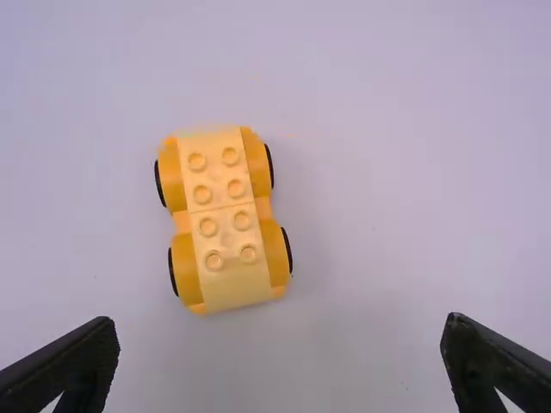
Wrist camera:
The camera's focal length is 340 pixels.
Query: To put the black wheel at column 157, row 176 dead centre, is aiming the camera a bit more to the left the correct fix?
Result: Yes
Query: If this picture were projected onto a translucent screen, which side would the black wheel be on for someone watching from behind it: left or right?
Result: Right
